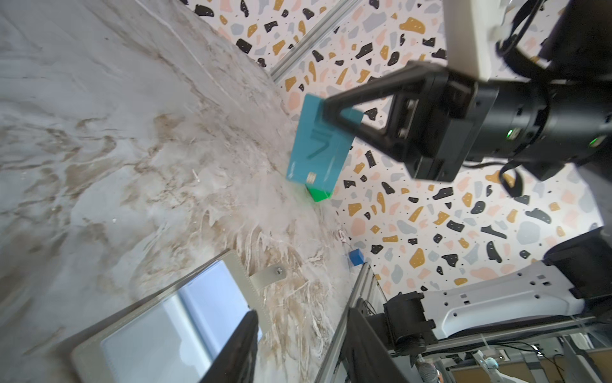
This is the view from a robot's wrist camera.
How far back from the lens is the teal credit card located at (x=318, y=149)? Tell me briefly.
Estimated at 209 millimetres.
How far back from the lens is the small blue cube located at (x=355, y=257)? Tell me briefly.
Estimated at 624 millimetres.
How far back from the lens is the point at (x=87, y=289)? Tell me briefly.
Estimated at 155 millimetres.
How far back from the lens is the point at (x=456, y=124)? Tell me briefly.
Estimated at 140 millimetres.
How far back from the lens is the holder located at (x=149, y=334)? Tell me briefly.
Estimated at 165 millimetres.
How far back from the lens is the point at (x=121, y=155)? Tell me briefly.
Estimated at 216 millimetres.
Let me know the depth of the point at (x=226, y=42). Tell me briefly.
Somewhere near 559 millimetres.
